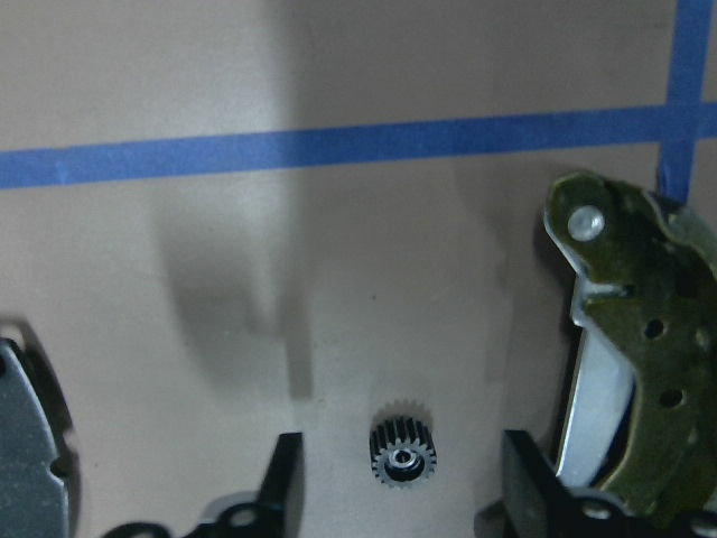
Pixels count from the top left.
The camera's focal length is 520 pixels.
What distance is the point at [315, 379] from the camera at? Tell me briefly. Looks like 0.17 m.
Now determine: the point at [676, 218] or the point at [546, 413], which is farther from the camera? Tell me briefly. Farther: the point at [546, 413]
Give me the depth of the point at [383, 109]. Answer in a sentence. That's 0.14 m.
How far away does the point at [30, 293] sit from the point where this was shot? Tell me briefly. 0.15 m from the camera.
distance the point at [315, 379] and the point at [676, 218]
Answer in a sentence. I'd say 0.11 m.
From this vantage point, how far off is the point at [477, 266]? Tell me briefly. Roughly 0.16 m.
